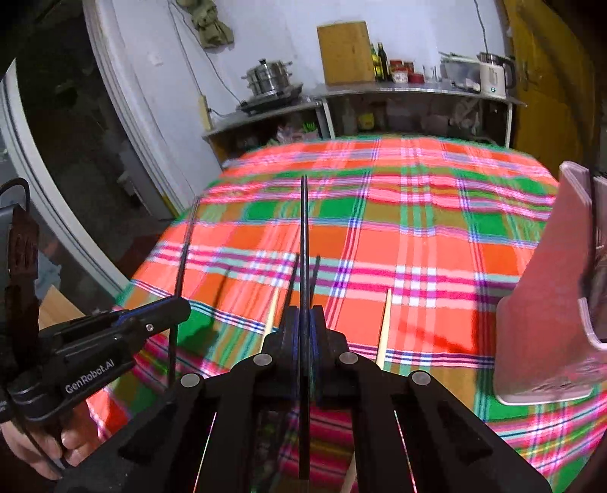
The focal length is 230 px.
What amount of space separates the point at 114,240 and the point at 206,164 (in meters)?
1.87

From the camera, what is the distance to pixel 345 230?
0.26 meters

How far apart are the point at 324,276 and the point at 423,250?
0.343 ft

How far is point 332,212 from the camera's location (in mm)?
281

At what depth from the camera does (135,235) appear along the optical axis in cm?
196.2

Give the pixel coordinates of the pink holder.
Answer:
(546,303)

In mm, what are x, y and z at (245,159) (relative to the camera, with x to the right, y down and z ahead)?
(-138, -238, 541)

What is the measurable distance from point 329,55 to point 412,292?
1.52 metres

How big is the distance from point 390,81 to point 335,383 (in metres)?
1.50

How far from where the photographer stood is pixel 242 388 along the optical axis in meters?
0.06

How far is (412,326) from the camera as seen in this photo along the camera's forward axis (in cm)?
16.8

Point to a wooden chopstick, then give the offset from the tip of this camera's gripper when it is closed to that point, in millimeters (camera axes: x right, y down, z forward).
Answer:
(385,322), offset (68, 19, 48)

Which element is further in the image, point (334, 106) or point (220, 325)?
point (334, 106)

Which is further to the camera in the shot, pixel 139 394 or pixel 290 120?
pixel 290 120

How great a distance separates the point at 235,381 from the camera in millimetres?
66

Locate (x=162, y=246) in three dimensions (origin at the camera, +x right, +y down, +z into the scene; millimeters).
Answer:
(-238, -14, 351)

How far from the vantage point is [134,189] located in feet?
6.18

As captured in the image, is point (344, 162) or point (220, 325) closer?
point (220, 325)

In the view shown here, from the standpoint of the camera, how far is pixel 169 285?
27.6cm
